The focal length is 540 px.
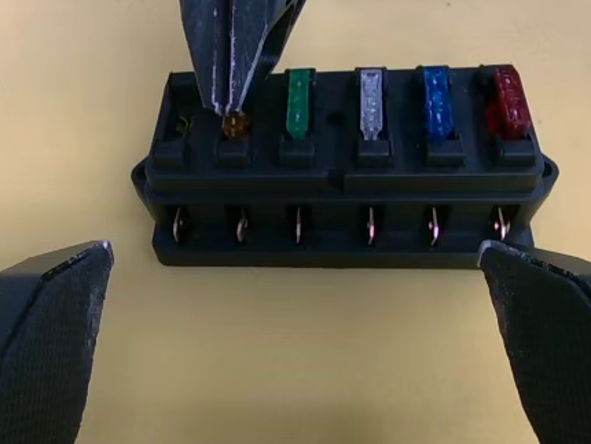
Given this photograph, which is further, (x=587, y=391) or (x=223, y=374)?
(x=223, y=374)

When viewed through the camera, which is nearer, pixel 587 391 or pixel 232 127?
pixel 587 391

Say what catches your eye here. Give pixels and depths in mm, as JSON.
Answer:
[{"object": "amber fuse", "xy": [234, 125], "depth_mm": 123}, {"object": "red fuse", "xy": [509, 99], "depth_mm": 127}, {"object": "grey fuse", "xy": [370, 105], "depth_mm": 126}, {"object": "blue fuse", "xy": [435, 102], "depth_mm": 127}, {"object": "green fuse", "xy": [297, 102], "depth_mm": 125}]

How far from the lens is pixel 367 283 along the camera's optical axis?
139 millimetres

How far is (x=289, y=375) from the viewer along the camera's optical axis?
0.125 metres

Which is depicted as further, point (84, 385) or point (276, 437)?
point (276, 437)

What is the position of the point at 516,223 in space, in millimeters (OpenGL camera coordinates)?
(52, 0, -134)

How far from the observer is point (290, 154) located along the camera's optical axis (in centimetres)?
12.1

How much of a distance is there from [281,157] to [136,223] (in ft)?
0.174

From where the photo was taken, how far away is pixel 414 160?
0.411ft

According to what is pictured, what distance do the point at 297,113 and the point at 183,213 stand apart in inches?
1.48

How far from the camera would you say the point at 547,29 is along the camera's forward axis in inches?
7.31

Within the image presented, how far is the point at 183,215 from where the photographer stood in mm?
134

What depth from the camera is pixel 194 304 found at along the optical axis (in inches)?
5.40

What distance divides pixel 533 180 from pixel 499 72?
28 millimetres

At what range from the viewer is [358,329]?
0.434 ft

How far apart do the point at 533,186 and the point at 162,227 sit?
0.290 ft

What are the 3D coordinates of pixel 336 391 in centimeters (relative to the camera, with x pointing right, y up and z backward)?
(0.9, -3.8, -12.3)
